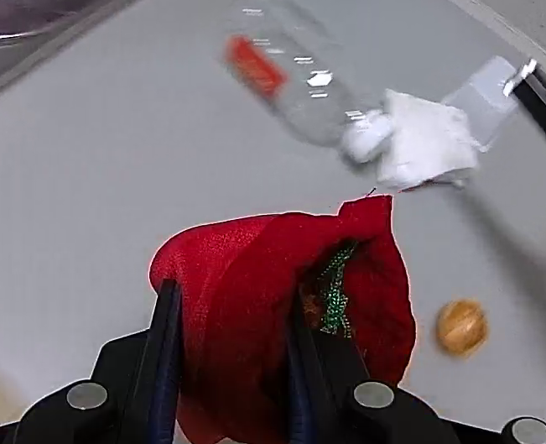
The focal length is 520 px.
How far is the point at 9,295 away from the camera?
0.23 m

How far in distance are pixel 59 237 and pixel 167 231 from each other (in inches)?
2.30

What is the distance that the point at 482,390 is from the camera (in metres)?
0.28

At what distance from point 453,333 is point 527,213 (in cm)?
13.8

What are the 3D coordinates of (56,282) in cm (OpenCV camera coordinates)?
(-10.9, 3.2, 24.5)

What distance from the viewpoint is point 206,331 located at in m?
0.10

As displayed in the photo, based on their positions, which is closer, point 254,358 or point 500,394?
point 254,358

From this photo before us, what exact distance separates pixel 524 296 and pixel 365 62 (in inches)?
8.40

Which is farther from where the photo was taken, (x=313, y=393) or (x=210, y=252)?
(x=210, y=252)

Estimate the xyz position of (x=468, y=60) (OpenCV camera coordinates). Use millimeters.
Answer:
(181, -142, 432)

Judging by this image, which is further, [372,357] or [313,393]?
[372,357]

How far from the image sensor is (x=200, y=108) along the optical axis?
321mm

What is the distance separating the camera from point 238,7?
380 millimetres

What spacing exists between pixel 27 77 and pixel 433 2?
38.3 cm

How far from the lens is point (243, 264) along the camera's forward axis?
109 millimetres

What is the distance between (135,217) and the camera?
0.27 metres

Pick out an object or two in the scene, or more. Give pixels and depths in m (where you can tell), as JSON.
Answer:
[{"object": "clear plastic bottle", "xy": [289, 81]}, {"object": "white crumpled tissue", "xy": [423, 148], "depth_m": 0.330}, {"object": "red cloth pouch", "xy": [264, 274], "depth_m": 0.110}, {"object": "walnut shell", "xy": [457, 326], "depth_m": 0.286}]

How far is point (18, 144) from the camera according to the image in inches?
10.72
